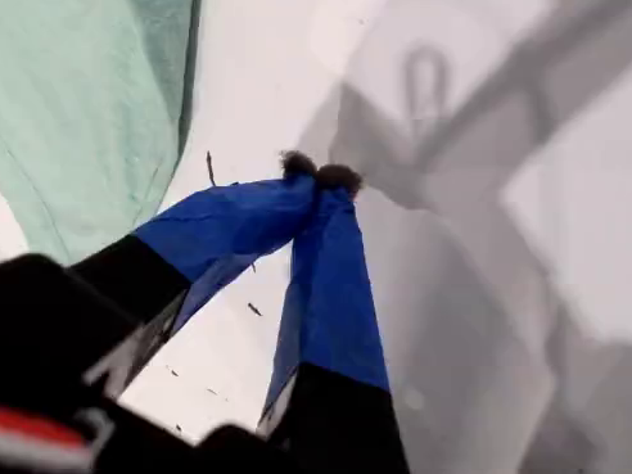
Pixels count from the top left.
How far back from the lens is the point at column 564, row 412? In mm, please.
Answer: 168 mm
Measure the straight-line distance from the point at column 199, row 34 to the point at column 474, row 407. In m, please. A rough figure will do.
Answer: 0.14 m
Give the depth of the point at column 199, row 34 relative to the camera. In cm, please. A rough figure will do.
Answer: 19 cm
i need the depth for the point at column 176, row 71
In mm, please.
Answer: 194 mm
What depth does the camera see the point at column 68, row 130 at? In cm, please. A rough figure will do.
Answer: 24 cm
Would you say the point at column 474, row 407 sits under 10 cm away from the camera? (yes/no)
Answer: no
